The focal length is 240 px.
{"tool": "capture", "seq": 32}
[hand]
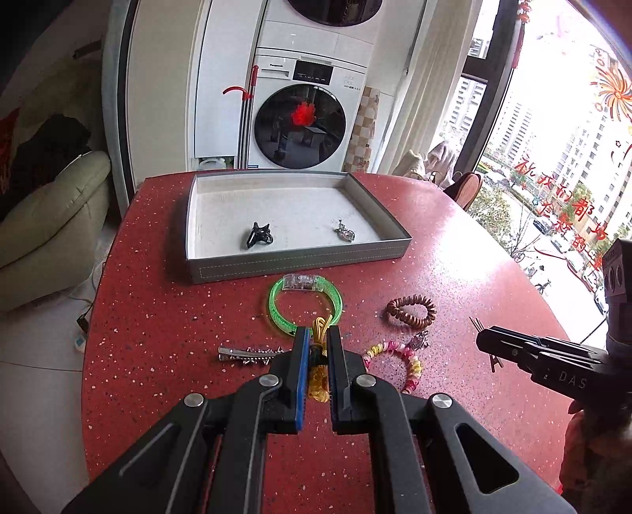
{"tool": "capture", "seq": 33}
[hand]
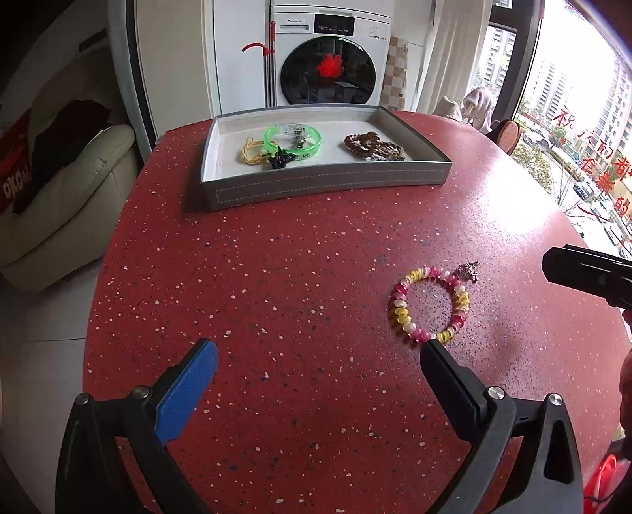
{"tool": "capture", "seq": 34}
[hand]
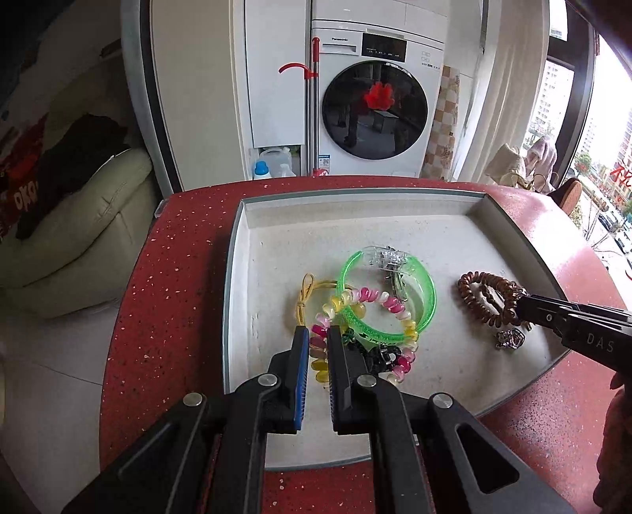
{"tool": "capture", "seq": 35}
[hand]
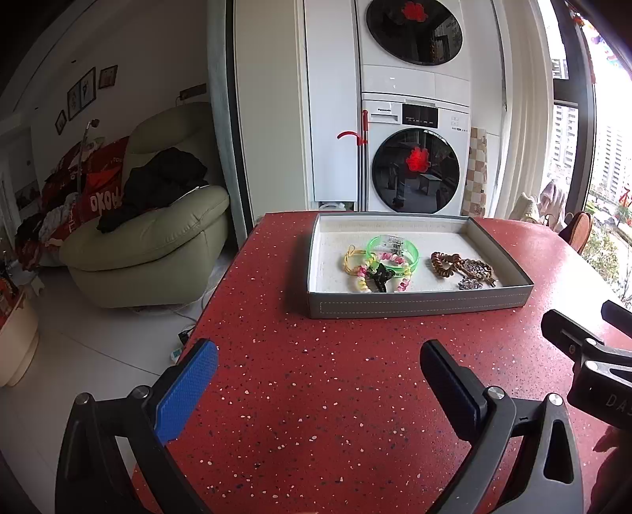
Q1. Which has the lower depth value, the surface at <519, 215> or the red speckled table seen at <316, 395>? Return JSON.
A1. {"answer": "red speckled table seen at <316, 395>"}

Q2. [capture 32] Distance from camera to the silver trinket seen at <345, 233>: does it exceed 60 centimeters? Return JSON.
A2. {"answer": false}

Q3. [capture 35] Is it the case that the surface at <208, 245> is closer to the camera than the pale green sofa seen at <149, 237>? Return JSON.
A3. {"answer": false}

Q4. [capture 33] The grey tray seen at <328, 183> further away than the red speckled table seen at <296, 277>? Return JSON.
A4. {"answer": true}

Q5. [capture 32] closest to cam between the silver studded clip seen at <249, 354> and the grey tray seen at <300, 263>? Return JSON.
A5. {"answer": "silver studded clip"}

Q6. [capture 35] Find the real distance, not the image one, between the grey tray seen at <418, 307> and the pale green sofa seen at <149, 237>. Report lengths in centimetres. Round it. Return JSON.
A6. {"answer_cm": 90}

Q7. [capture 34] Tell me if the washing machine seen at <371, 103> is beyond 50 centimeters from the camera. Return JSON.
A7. {"answer": true}

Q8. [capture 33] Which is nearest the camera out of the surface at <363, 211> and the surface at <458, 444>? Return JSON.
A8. {"answer": "surface at <458, 444>"}

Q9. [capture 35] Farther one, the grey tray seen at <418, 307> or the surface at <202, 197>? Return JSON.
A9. {"answer": "surface at <202, 197>"}

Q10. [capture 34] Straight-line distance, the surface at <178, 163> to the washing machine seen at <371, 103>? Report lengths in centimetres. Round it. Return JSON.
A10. {"answer_cm": 82}

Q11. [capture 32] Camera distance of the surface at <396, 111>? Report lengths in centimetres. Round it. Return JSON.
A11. {"answer_cm": 132}

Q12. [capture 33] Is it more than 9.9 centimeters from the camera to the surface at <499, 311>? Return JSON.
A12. {"answer": true}

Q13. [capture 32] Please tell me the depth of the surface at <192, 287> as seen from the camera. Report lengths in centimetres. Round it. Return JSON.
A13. {"answer_cm": 24}

